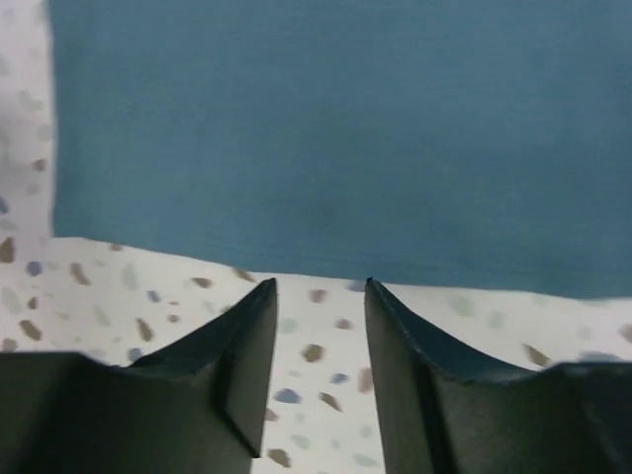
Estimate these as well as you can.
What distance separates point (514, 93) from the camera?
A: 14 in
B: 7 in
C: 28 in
B
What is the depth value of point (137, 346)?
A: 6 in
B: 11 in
B
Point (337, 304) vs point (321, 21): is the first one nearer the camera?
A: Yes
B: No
B
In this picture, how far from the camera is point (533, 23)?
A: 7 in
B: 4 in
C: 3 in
A
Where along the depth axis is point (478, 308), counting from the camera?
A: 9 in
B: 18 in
A
